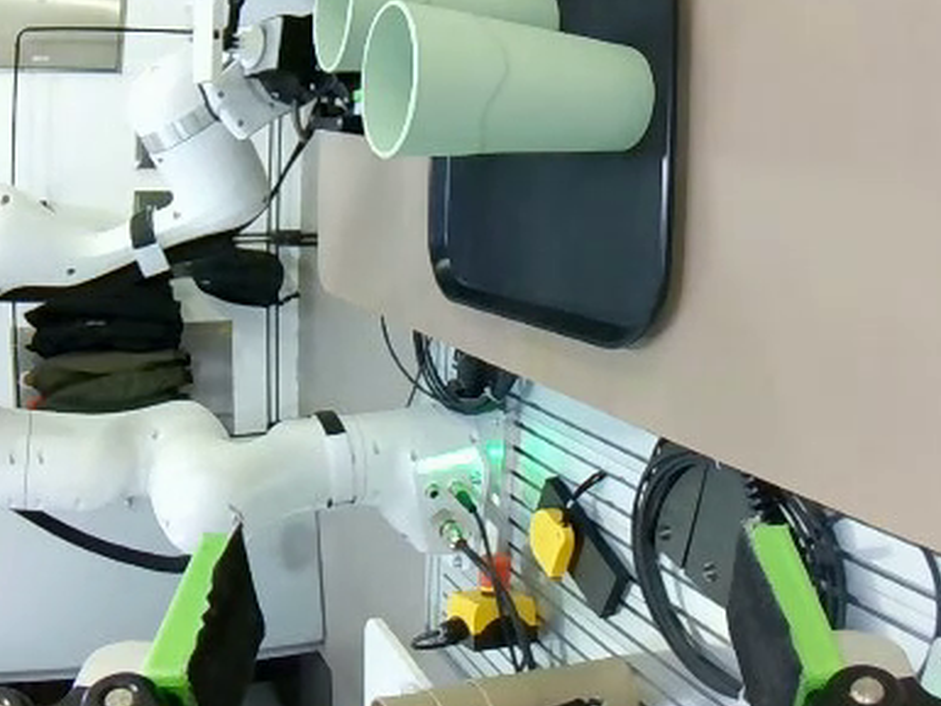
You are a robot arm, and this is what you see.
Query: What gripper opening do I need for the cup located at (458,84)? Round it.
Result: Approx. 7cm.
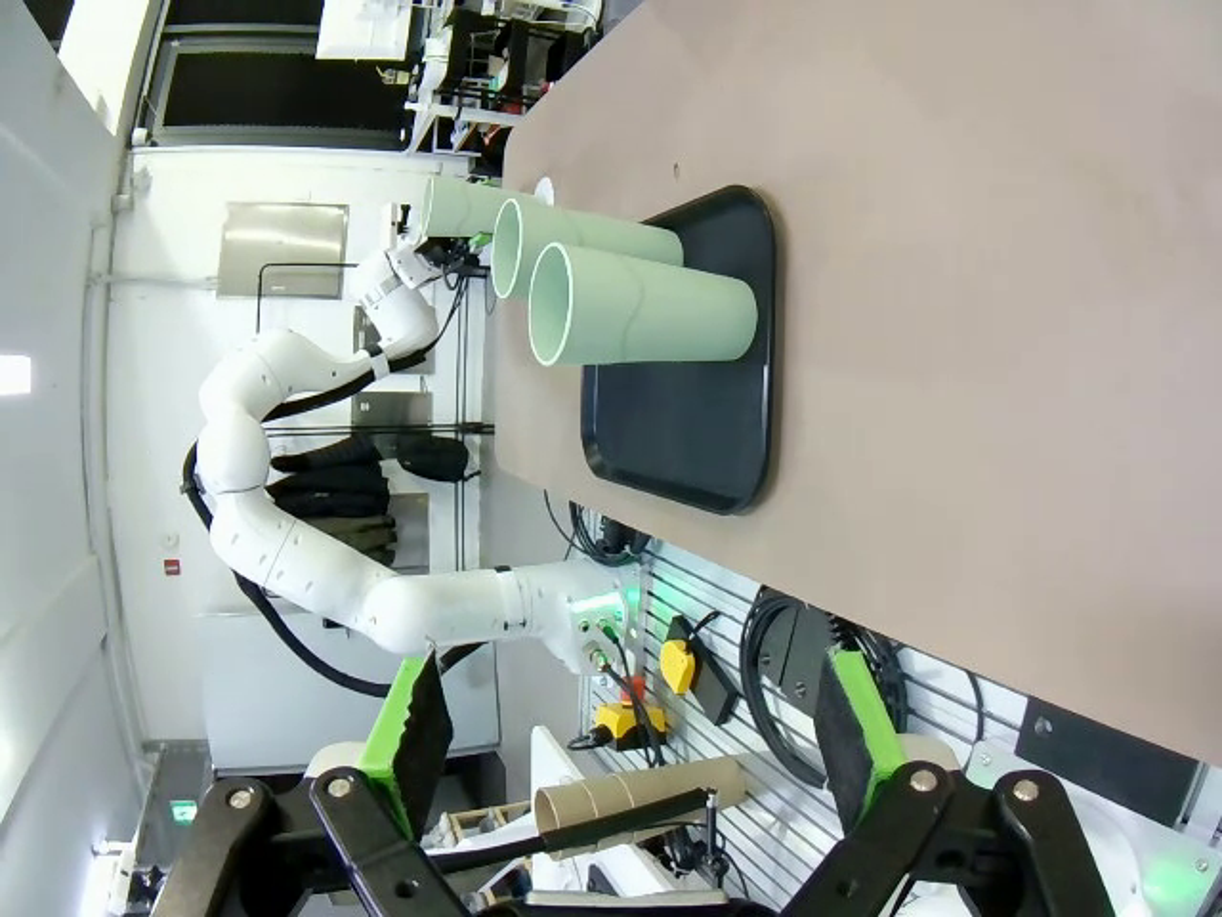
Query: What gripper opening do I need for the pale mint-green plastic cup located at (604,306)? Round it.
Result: Approx. 7cm.
